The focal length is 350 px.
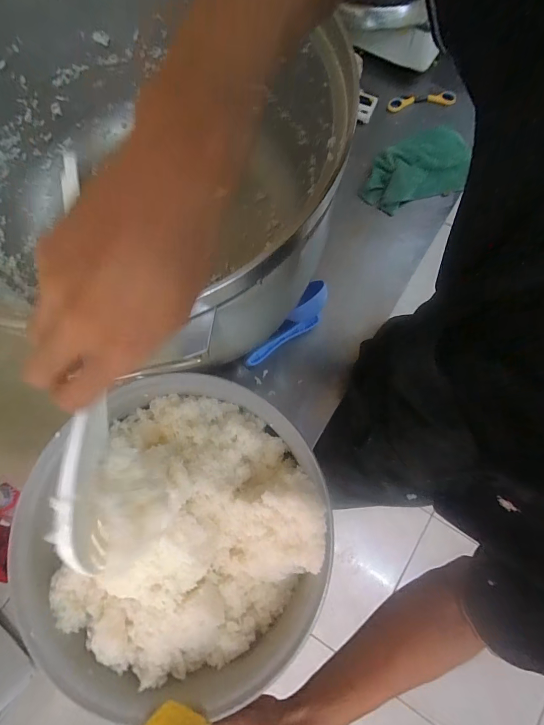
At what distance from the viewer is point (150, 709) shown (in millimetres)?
354

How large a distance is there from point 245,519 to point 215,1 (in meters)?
0.636

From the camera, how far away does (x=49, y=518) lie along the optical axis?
44.7 centimetres

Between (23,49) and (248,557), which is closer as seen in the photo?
(248,557)

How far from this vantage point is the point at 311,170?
0.437 metres

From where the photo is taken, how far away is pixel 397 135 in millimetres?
826

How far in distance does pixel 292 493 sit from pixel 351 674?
0.667 ft

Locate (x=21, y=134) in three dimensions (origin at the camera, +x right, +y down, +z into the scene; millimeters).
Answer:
(-349, -318, 493)

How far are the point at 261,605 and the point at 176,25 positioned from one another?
0.746m

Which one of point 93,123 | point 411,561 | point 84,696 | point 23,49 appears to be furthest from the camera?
point 411,561

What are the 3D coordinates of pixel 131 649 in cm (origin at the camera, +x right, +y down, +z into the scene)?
(-15.5, 31.6, 38.9)

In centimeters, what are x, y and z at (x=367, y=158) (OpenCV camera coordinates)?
(21.5, -46.0, 79.9)

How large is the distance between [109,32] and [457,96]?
2.580 ft

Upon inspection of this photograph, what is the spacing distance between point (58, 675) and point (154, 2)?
78.0 centimetres

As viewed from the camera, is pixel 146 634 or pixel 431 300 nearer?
pixel 146 634

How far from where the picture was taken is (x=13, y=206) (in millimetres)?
495

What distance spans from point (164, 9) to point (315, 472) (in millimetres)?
610

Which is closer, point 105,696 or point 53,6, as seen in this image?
point 105,696

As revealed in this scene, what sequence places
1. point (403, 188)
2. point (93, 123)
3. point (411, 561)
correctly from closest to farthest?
1. point (93, 123)
2. point (403, 188)
3. point (411, 561)

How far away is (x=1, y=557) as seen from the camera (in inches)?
58.45

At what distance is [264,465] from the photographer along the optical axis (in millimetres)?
457

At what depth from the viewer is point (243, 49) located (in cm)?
46.6

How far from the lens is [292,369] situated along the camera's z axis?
27.22 inches
